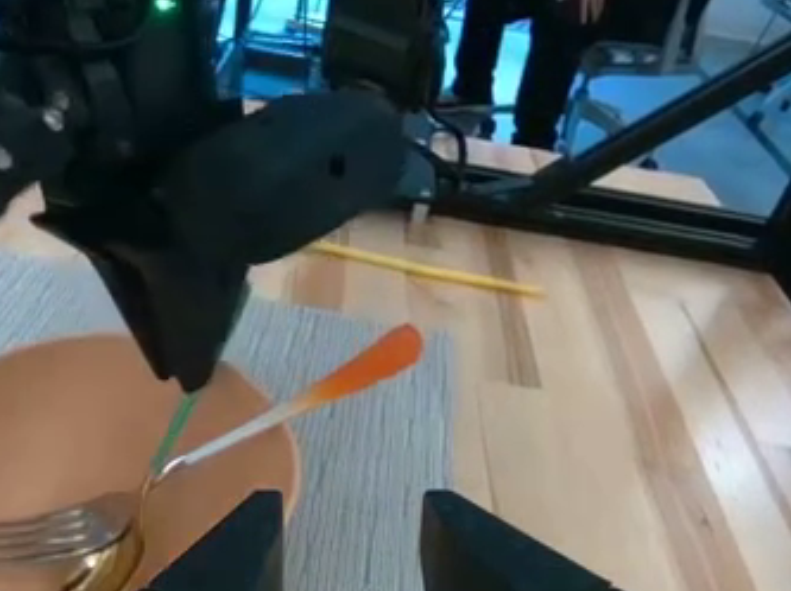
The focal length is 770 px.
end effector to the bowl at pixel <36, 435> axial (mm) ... 217
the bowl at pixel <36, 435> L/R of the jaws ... left
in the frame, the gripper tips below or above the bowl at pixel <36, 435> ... below
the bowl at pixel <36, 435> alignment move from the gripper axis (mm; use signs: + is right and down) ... [-122, 76]
